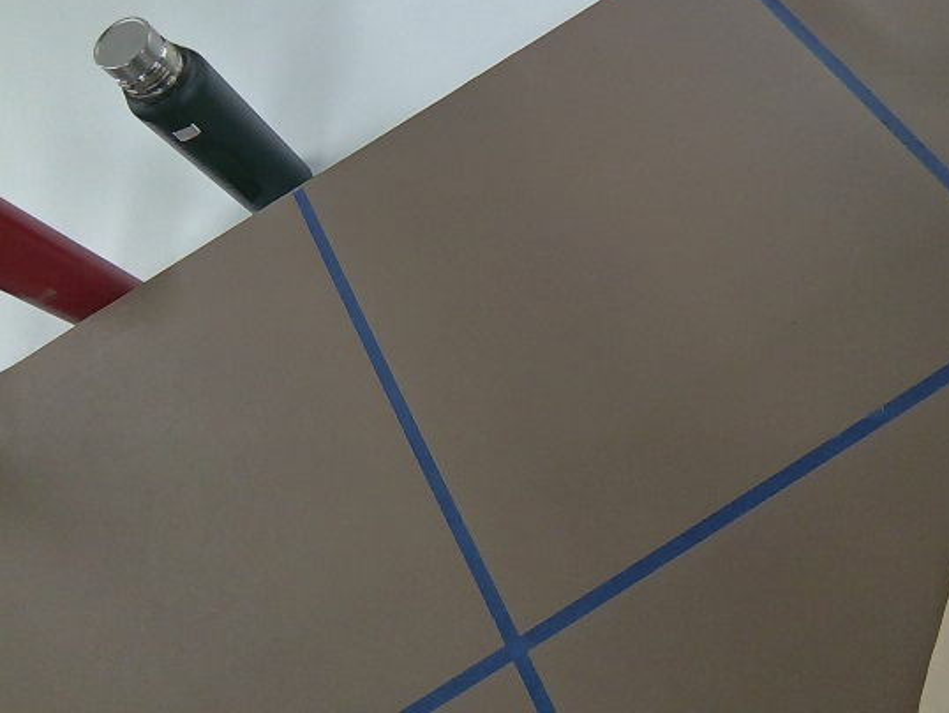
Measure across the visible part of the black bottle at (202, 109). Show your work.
Actual size ~ 6.5 cm
Opposite edges: (169, 142), (228, 84)
Size in the image = sqrt((228 - 169)**2 + (142 - 84)**2) = 83 px
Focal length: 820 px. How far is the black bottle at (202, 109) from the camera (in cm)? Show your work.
Depth = focal length * actual size / size in the image = 820 * 6.5 / 83 = 64.2 cm
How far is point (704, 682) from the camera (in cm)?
47.1
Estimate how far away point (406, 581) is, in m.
0.531
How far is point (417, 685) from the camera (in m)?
0.504
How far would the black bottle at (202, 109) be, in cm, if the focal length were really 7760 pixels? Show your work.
Depth = focal length * actual size / size in the image = 7760 * 6.5 / 83 = 607.7 cm
